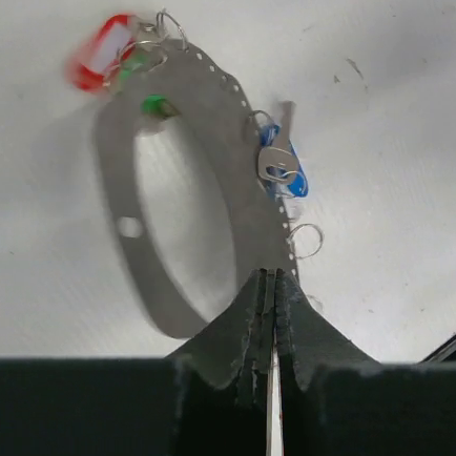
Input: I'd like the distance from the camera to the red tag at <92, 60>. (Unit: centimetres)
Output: 24.3 cm
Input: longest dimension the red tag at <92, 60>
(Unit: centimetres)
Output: 4.7 cm
